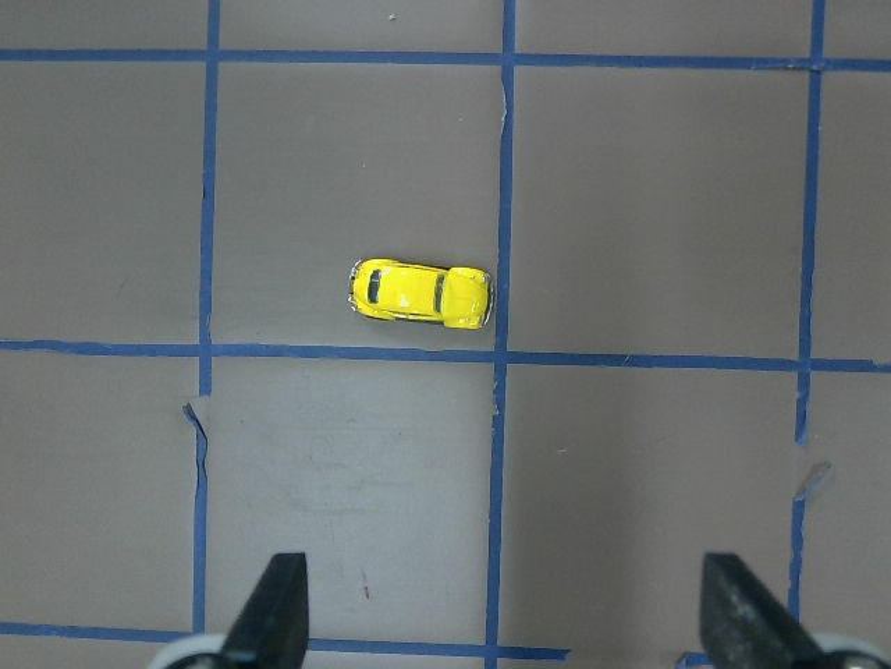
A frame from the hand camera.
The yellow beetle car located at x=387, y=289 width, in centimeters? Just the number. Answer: 4.2
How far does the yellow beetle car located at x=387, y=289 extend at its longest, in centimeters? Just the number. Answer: 11.3
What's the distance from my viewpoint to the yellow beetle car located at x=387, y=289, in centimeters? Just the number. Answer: 50.0
